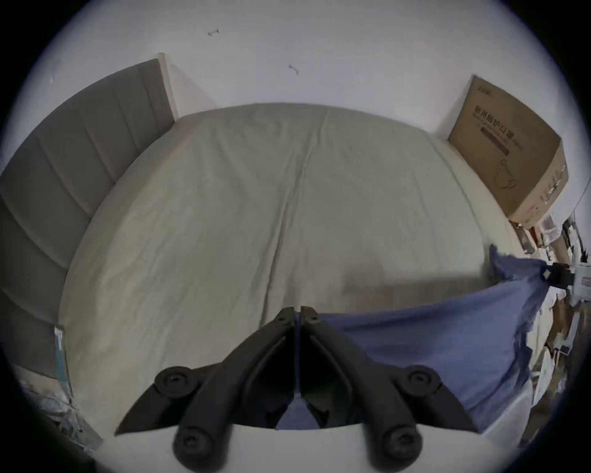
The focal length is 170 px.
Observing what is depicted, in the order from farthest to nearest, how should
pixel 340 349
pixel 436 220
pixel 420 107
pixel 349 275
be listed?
pixel 420 107, pixel 436 220, pixel 349 275, pixel 340 349

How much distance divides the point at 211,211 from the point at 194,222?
0.113 feet

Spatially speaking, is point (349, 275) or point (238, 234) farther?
point (238, 234)

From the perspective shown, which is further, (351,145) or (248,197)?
(351,145)

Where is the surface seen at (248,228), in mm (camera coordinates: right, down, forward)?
(-70, -12, 255)

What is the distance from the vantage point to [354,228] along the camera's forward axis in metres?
0.264

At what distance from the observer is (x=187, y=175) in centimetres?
32.7

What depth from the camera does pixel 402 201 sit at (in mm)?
308

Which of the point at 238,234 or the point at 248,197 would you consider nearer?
the point at 238,234

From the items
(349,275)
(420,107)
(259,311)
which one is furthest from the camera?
(420,107)

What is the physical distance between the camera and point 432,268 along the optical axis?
0.230 metres

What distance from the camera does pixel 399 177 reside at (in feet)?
1.160

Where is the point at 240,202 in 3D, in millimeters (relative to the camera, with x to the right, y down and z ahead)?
(-94, -60, 284)

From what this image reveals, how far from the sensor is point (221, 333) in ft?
0.573

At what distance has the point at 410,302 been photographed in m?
0.201

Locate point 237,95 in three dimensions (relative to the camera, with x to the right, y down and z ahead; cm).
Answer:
(-26.2, -64.3, 59.3)

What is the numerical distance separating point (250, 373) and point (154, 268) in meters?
0.257

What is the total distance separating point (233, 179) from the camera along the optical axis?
0.316 metres

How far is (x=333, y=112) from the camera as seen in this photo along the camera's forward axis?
1.904ft

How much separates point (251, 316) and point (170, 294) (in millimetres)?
121

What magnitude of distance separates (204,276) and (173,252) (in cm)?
7.3

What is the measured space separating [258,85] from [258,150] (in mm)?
498

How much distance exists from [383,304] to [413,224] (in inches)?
6.65
